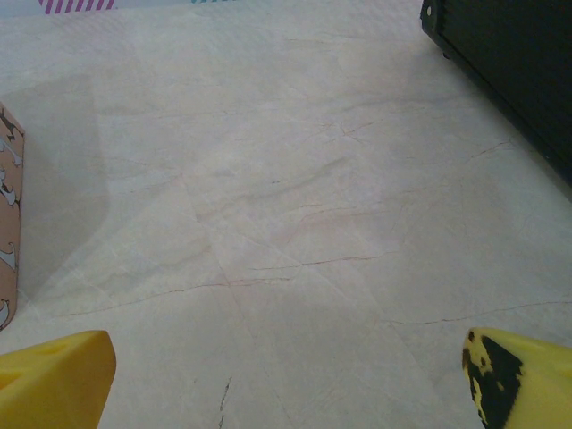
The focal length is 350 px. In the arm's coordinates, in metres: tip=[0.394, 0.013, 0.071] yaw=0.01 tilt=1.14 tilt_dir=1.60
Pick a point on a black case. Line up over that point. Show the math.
Black case: pixel (511, 45)
Where the gripper would land: (296, 397)
Offset right in the image: about 0.125 m
Offset up in the image: about 0.159 m
Image right, in the arm's axes = (cos(yaw), sin(yaw)) = (cos(0.01), sin(0.01)) = (1.000, 0.010)
Image up, in the arm's axes = (-sin(yaw), cos(yaw)) = (-0.010, 1.000)
Move = offset right * image right + offset up * image up = 0.125 * (1.000, 0.010) + 0.159 * (-0.010, 1.000) = (0.123, 0.160) m
Target = tip + move = (0.394, 0.013) + (0.123, 0.160) = (0.517, 0.173) m
Distance to move = sqrt(0.123^2 + 0.160^2) = 0.202 m
Lined up to begin with (within 0.02 m)? 0.202 >= 0.02, so no
